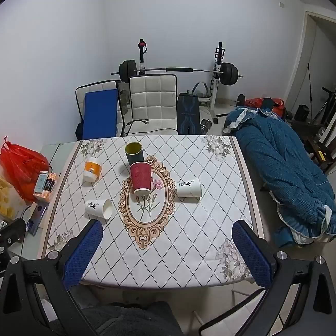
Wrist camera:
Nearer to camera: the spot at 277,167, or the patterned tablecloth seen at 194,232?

patterned tablecloth seen at 194,232

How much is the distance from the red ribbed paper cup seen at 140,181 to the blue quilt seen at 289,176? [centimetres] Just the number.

119.6

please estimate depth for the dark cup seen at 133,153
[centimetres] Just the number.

66.2

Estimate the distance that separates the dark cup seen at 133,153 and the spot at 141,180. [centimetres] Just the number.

14.2

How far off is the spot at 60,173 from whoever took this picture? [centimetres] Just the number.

68.7

